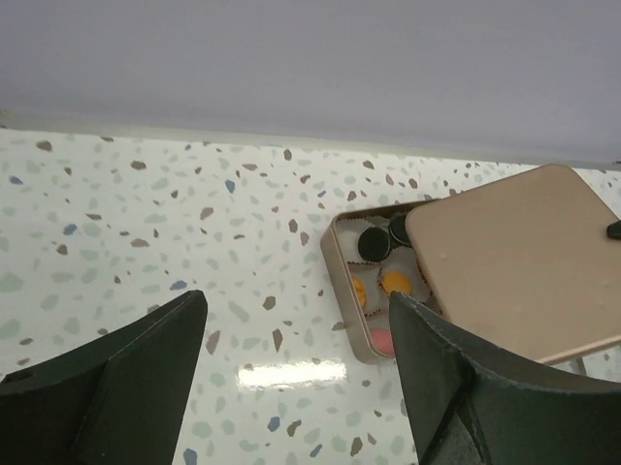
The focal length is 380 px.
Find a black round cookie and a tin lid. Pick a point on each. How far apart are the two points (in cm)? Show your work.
Black round cookie: pixel (374, 241), depth ≈ 50.3 cm
Tin lid: pixel (520, 263), depth ≈ 34.1 cm
Gap in the image plane ≈ 11.0 cm
Depth gap = 50.3 - 34.1 = 16.2 cm
Distance = √(gap in the image plane² + depth gap²) = √(11.0² + 16.2²) = 19.6 cm
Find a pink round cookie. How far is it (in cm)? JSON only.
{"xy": [380, 336], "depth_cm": 45.8}
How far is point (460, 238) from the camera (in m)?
0.367
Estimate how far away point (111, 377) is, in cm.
7.8
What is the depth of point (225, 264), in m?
0.472
